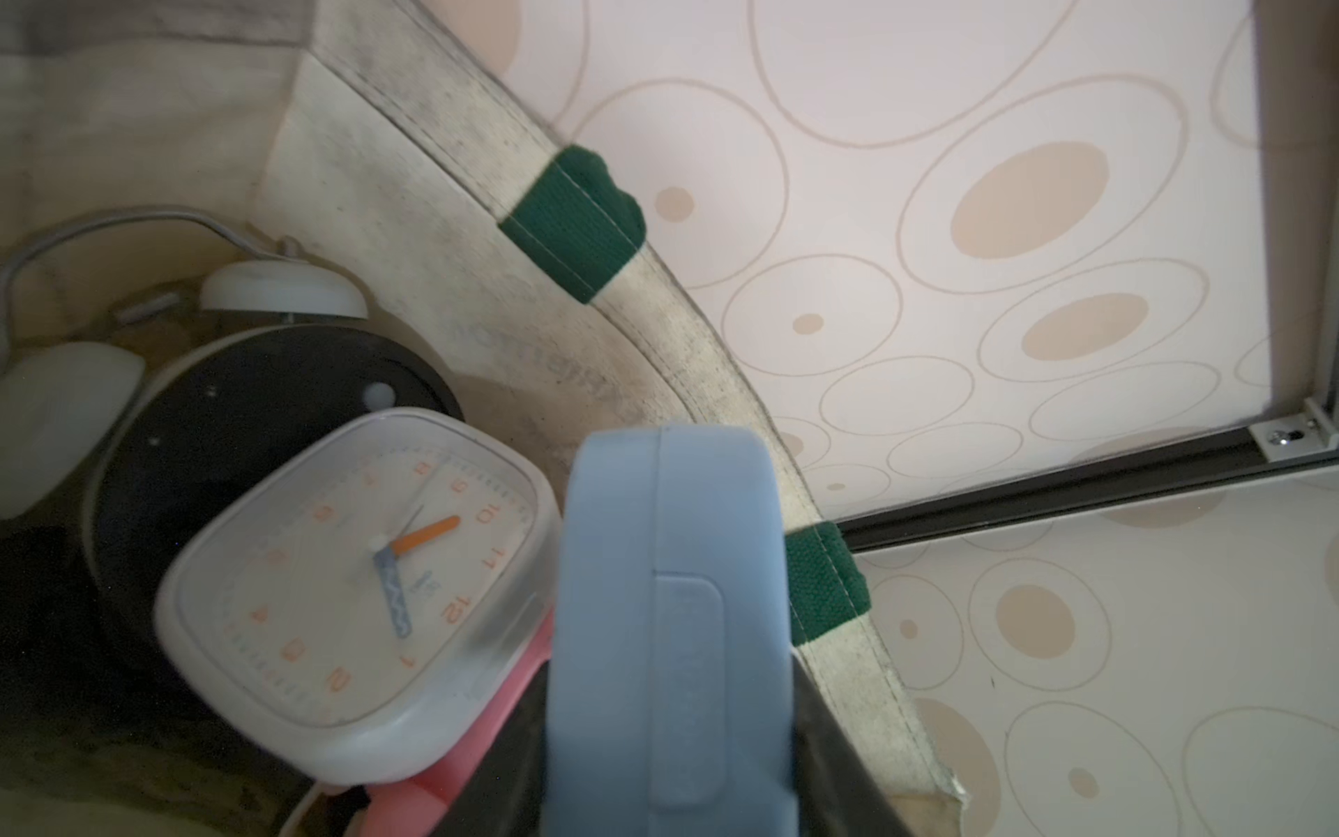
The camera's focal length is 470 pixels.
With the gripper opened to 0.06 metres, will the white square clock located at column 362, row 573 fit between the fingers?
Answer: No.
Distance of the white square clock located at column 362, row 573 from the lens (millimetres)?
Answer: 134
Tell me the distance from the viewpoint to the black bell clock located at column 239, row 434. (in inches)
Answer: 5.6
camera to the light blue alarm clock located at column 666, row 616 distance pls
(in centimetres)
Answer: 7.6
